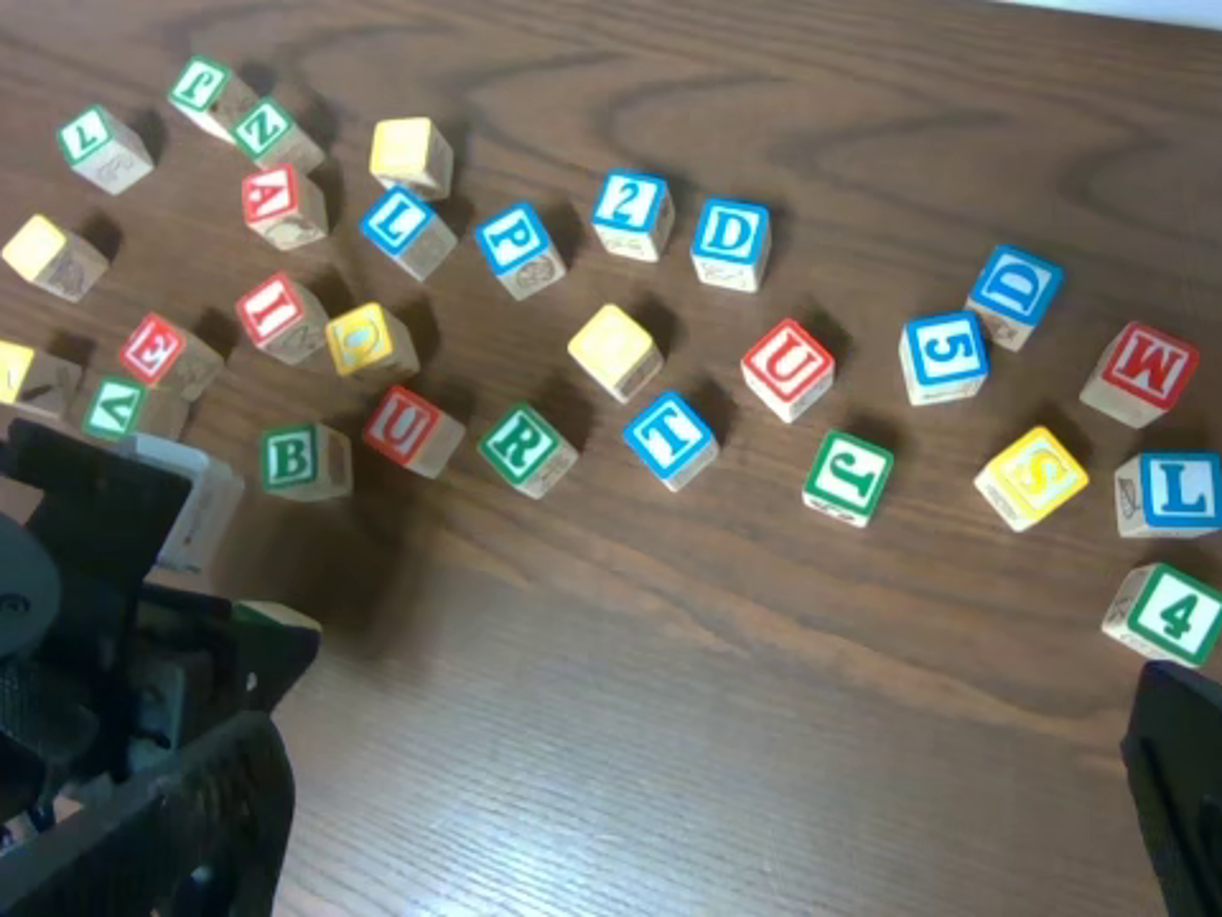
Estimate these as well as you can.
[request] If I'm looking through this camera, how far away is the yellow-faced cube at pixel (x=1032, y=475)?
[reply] 334 mm
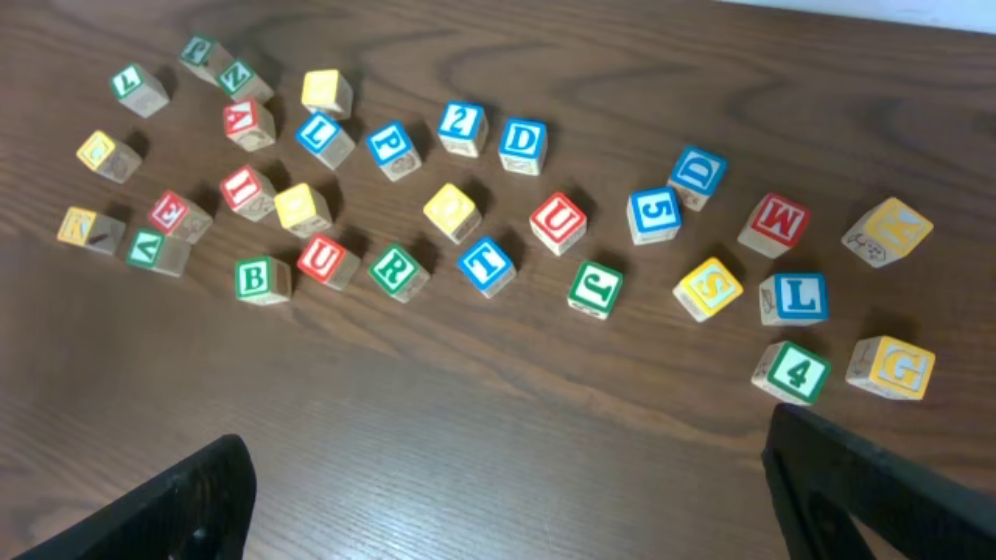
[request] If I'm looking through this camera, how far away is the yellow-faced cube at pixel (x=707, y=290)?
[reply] 332 mm
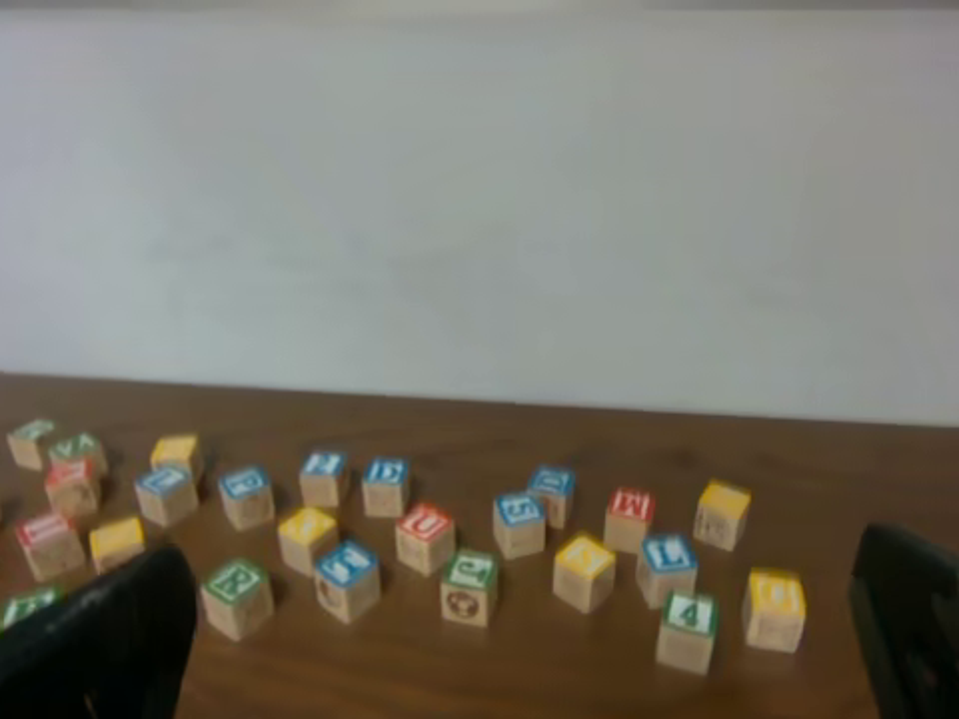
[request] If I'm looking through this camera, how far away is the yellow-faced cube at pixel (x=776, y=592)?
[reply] 395 mm
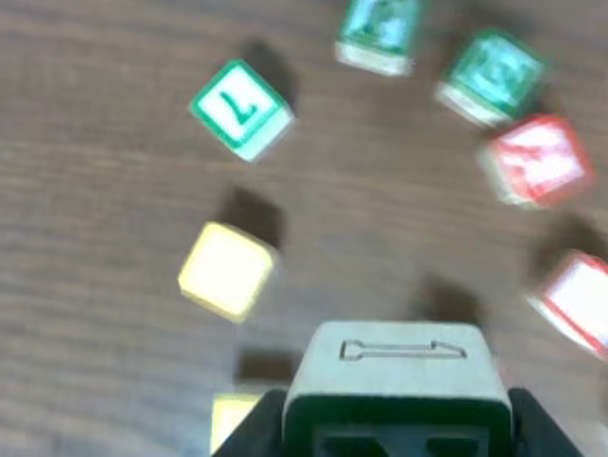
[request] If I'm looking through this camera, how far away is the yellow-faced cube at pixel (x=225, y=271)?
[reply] 252 mm
